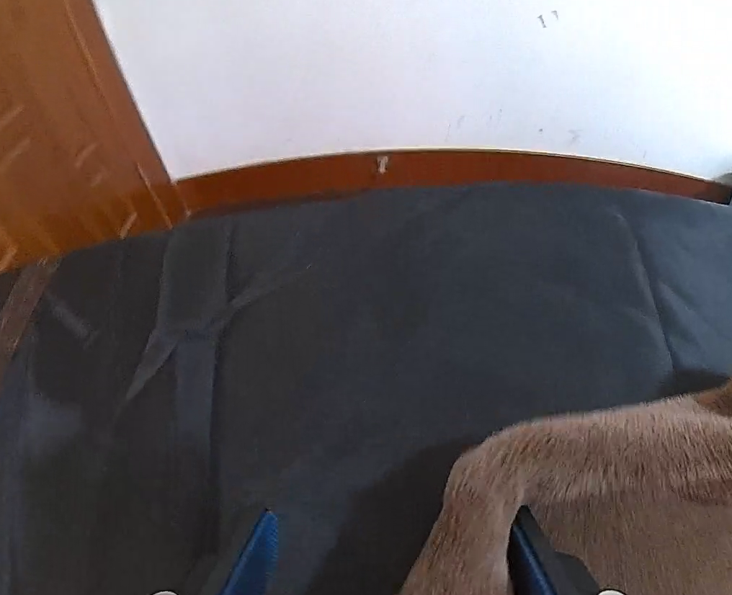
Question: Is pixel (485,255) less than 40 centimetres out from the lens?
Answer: yes

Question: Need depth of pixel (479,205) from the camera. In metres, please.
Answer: roughly 0.209 metres

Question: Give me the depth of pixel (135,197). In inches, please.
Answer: roughly 48.2 inches

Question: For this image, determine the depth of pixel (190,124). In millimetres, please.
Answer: roughly 1281 millimetres

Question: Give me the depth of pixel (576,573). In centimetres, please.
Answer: roughly 7.4 centimetres

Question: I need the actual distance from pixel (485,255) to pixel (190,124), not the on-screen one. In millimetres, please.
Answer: roughly 1375 millimetres

